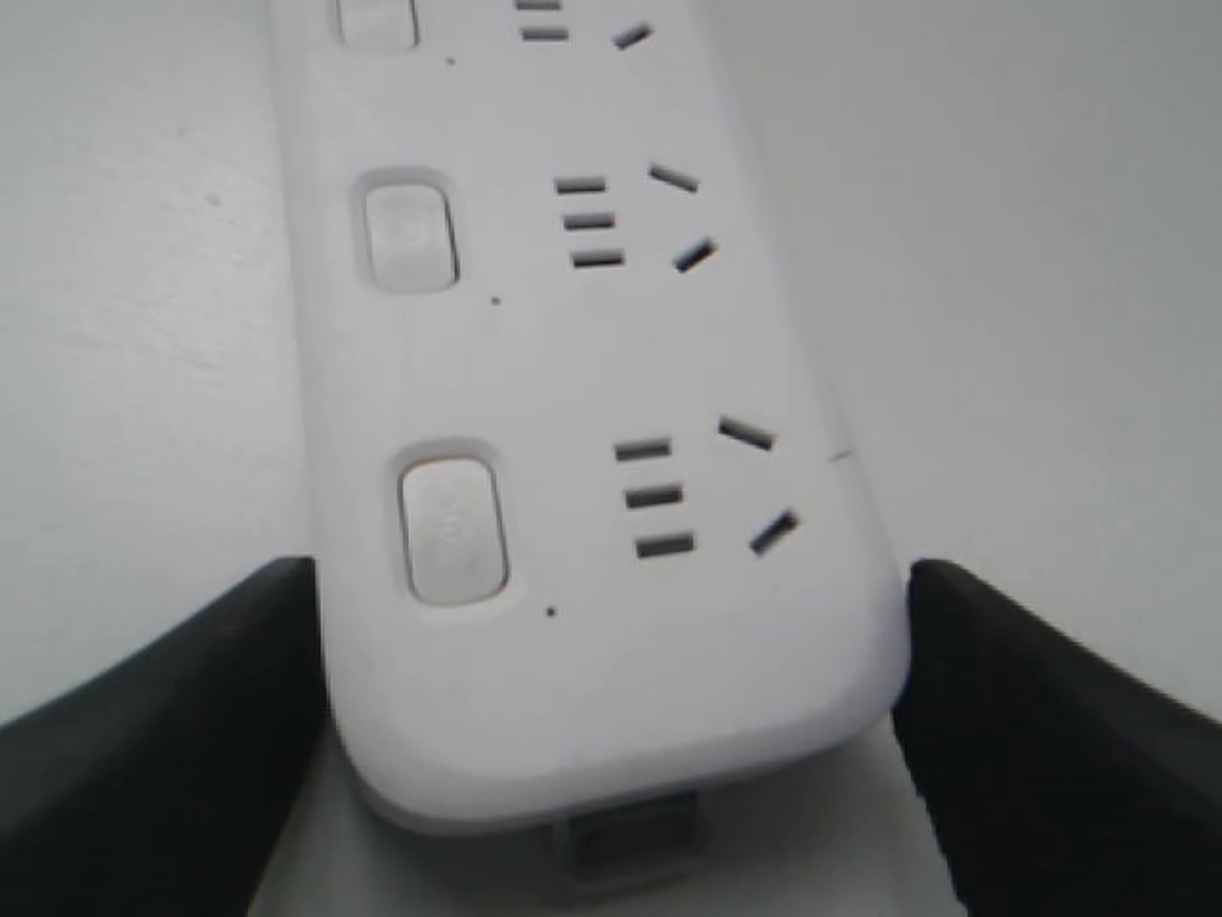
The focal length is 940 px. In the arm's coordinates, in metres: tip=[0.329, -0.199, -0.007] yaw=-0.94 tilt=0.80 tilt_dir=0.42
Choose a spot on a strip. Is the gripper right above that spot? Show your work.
Strip: at (575, 383)
Spot straight below the gripper: (620, 666)
Offset right in the image ≈ -0.009 m
Offset up in the image ≈ 0.034 m
Image right, in the arm's axes = (cos(yaw), sin(yaw)) = (cos(-0.94), sin(-0.94)) = (0.590, -0.808)
Image up, in the arm's axes = (-sin(yaw), cos(yaw)) = (0.808, 0.590)
Move = offset right * image right + offset up * image up = -0.009 * (0.590, -0.808) + 0.034 * (0.808, 0.590) = (0.022, 0.027) m
Target = tip + move = (0.329, -0.199) + (0.022, 0.027) = (0.351, -0.172) m
Length of the move = sqrt(0.022^2 + 0.027^2) = 0.035 m
Lined up (within 0.02 m)? 0.035 >= 0.02, so no
